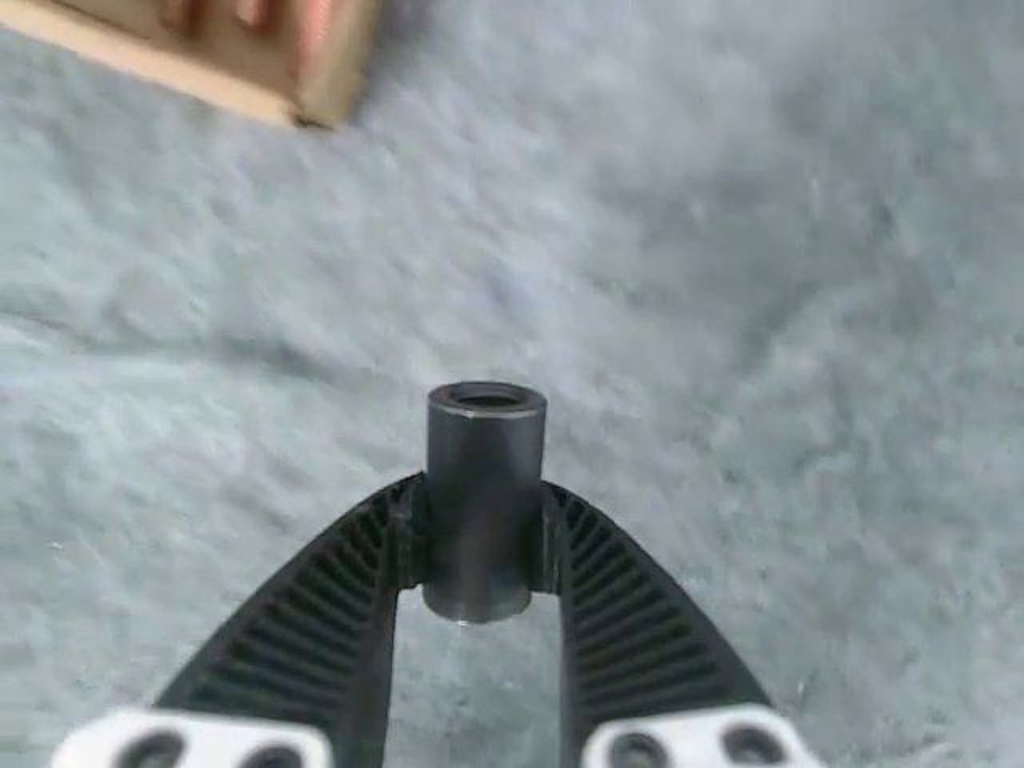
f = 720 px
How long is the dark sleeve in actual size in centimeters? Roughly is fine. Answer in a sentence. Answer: The span of the dark sleeve along its longest direction is 4 cm.
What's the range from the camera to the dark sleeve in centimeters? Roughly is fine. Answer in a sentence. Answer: The range from the camera to the dark sleeve is 11 cm.
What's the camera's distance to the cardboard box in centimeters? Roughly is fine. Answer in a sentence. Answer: The camera depth at the cardboard box is 17 cm.
